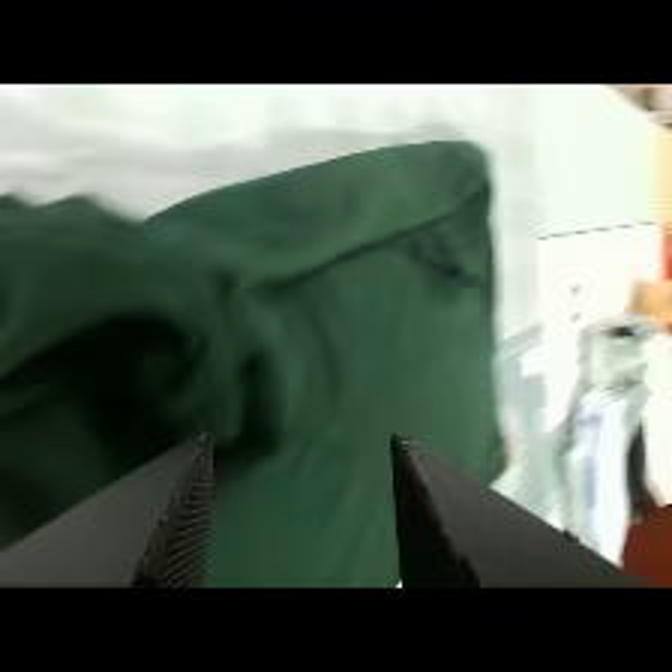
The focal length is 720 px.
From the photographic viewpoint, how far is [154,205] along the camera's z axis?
330 mm

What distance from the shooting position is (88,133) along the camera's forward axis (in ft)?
1.006

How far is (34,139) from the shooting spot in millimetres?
285

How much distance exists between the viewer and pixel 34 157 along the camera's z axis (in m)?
0.285

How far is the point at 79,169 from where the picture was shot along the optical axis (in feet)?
0.977
